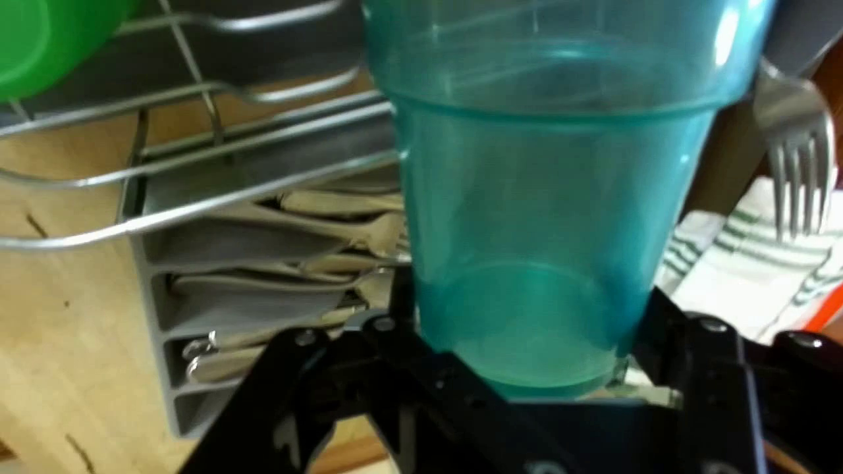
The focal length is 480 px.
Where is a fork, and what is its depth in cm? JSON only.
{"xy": [794, 120], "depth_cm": 19.0}
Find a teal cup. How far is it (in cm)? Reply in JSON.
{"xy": [560, 94], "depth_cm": 9.1}
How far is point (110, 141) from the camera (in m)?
0.269
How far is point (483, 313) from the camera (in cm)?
12.8
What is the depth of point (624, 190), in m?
0.105
